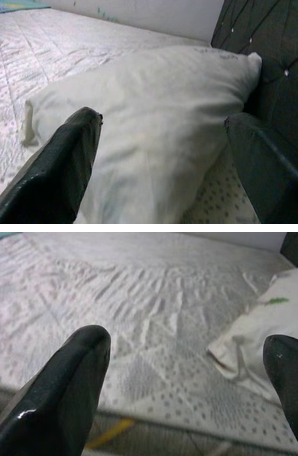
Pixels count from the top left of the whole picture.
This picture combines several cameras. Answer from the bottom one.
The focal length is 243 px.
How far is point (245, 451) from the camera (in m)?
0.340
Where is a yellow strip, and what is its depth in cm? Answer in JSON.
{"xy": [108, 434], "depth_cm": 33.9}
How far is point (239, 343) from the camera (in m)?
0.432
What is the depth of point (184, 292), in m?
0.730
